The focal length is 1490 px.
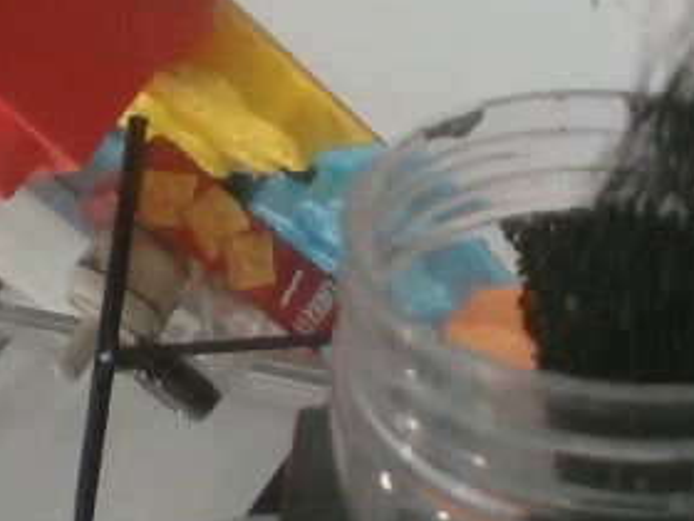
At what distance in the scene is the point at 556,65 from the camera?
0.558 m

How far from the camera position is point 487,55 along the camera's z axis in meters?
0.585

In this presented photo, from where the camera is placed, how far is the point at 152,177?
1.125m

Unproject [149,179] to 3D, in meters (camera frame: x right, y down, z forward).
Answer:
(-0.149, -0.061, 1.124)

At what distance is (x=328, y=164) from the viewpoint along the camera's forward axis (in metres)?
1.056

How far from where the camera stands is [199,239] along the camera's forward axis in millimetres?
1136

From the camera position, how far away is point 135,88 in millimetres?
901

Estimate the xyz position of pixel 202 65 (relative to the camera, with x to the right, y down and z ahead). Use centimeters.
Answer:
(-9.3, -12.6, 96.0)

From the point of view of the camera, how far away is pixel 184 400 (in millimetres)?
1138

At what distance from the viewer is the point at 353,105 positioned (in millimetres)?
702

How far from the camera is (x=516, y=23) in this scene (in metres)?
0.549

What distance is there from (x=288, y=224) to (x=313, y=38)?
0.461m

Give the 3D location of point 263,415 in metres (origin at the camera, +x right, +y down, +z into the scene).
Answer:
(-0.094, 0.176, 1.700)
